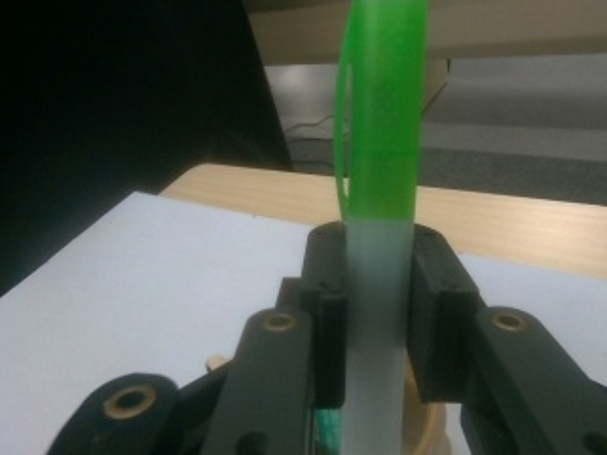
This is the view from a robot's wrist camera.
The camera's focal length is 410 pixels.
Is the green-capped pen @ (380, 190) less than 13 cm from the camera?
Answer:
Yes.
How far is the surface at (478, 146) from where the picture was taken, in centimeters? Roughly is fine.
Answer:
158 cm.
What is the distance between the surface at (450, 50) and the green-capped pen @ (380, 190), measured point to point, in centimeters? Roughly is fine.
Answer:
Just about 165 cm.
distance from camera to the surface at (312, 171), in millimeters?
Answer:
About 1767 mm.
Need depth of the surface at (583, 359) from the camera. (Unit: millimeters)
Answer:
About 210 mm.
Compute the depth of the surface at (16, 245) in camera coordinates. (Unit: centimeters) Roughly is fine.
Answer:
About 76 cm.
